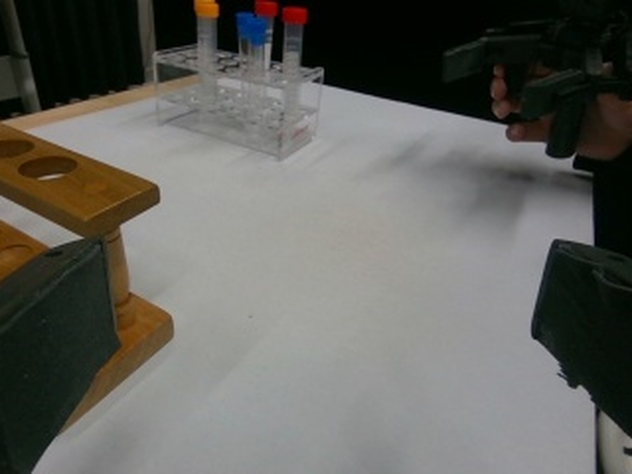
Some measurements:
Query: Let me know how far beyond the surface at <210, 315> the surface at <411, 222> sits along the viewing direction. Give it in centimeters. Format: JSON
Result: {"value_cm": 11.0}
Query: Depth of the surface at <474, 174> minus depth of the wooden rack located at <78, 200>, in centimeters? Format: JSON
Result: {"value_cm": 28.1}
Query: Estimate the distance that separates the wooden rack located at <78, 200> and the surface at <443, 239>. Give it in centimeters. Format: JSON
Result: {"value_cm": 25.0}
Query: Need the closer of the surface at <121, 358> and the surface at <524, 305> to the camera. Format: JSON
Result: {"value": "surface at <121, 358>"}
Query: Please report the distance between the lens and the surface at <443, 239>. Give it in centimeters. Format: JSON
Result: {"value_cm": 32.3}
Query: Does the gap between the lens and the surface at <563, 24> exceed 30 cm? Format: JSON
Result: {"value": true}
